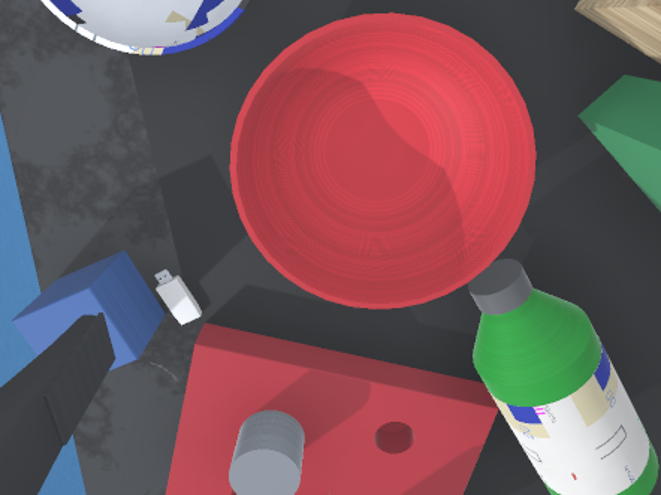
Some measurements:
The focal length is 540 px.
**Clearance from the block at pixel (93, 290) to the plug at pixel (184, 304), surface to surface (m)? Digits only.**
0.006

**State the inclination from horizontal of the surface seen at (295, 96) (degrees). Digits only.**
50

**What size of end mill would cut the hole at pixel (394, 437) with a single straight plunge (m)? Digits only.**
0.024

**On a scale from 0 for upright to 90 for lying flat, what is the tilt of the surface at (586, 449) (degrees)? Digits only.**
88

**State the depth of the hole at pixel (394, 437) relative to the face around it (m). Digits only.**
0.018

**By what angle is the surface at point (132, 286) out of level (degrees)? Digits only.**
90

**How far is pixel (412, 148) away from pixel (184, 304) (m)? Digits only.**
0.160

